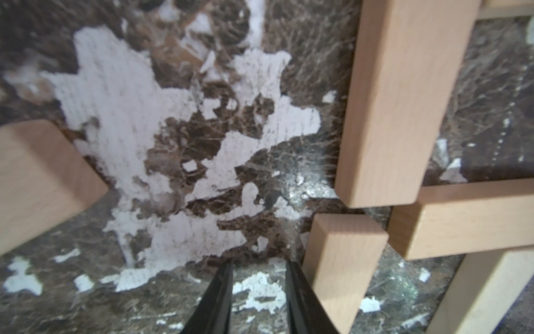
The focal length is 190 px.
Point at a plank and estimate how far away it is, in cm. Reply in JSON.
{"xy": [347, 241], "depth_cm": 8.0}
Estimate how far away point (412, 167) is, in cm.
7.1
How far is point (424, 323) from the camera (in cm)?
13.7
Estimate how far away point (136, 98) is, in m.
0.064
